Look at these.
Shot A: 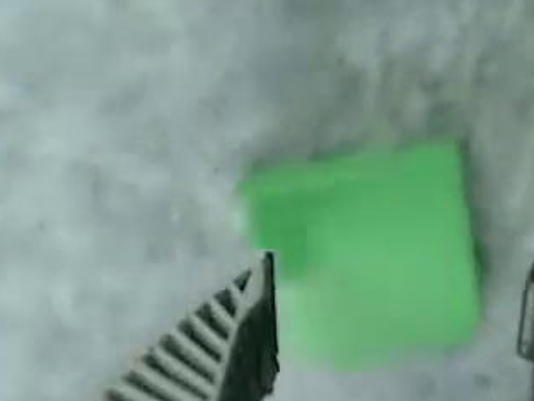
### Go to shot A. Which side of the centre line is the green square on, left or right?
right

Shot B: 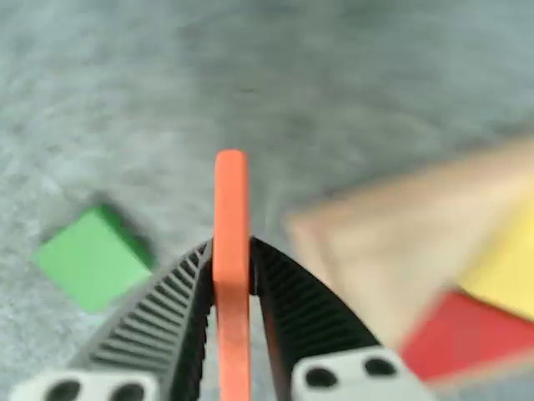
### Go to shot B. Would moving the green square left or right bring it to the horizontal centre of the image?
right

